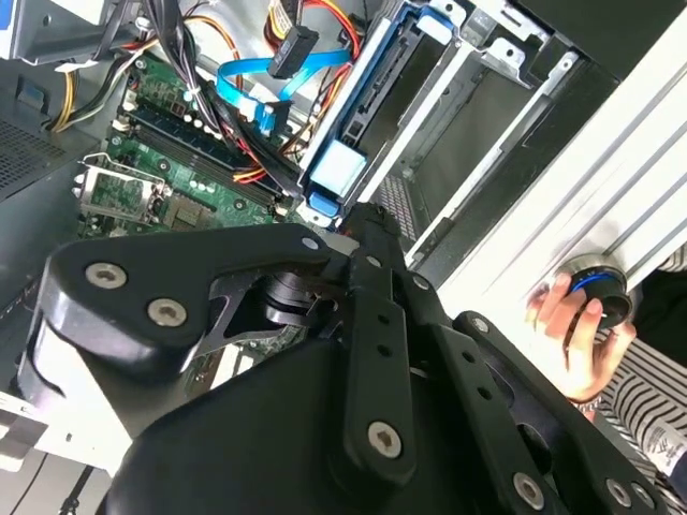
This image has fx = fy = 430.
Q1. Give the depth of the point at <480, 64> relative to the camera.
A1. 34.0 centimetres

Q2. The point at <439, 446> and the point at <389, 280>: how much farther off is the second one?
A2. 4.4 centimetres

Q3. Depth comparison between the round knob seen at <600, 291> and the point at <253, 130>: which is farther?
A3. The round knob seen at <600, 291>

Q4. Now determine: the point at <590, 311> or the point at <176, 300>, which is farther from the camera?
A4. The point at <590, 311>

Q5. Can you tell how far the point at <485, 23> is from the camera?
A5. 19.8 centimetres

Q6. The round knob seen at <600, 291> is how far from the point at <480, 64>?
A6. 24.3 centimetres

